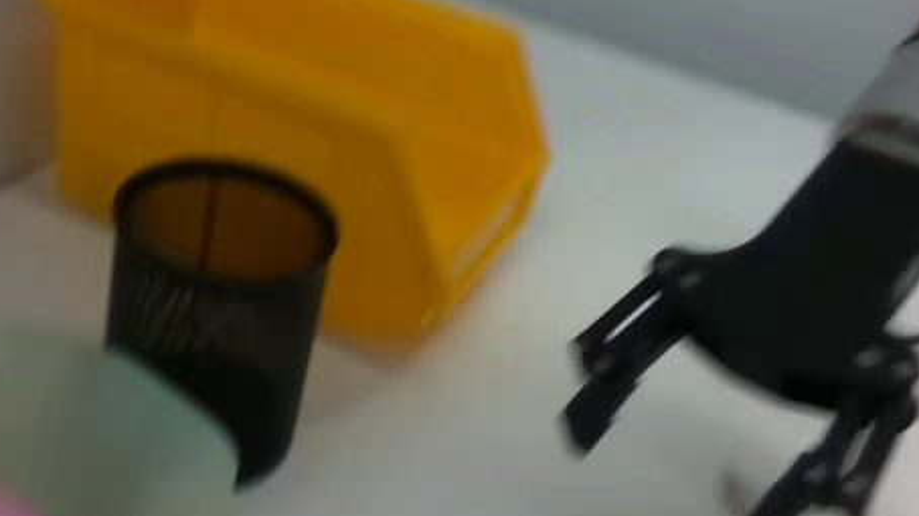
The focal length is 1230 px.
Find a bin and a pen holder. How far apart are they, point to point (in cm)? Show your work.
Bin: at (302, 106), depth ~ 50.8 cm
Pen holder: at (217, 310), depth ~ 41.7 cm
Difference in the image plane ~ 8.2 cm
Depth difference = 50.8 - 41.7 = 9.1 cm
Total distance = sqrt(difference in the image plane**2 + depth difference**2) = sqrt(8.2**2 + 9.1**2) = 12.2 cm
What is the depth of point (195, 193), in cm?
47.8
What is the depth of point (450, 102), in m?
0.619
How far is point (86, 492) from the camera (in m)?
0.433
